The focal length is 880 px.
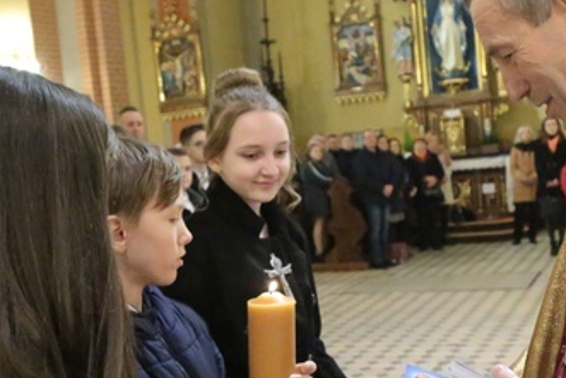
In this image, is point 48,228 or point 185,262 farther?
point 185,262

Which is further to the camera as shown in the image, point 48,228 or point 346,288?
point 346,288

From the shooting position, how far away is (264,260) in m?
2.20

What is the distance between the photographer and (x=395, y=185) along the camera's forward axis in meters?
12.0

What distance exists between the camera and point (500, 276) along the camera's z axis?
9830 mm

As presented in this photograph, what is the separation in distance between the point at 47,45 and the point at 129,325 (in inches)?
362

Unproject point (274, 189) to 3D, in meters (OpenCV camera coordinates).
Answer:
(-0.02, 0.00, 2.19)

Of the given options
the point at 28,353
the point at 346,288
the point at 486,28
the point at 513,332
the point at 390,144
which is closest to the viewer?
the point at 28,353

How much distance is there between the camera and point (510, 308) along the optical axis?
7.88 meters

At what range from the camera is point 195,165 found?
19.6 ft

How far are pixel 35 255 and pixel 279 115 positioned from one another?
135 cm

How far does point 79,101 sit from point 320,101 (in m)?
15.2

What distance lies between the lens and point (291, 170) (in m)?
2.38

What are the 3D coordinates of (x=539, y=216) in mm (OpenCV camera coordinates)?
(3908, 444, 13972)

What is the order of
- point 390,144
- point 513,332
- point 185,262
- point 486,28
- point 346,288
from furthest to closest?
1. point 390,144
2. point 346,288
3. point 513,332
4. point 185,262
5. point 486,28

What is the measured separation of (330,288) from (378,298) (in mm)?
1131

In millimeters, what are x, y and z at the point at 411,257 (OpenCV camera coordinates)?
(1777, 969, 12517)

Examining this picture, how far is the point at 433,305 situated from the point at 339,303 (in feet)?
3.44

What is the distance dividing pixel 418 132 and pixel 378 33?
73.0 inches

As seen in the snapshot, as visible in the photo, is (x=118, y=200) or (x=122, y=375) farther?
(x=118, y=200)

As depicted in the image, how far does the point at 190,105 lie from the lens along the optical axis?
14502 mm

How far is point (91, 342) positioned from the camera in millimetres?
986

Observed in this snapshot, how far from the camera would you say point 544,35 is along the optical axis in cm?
143
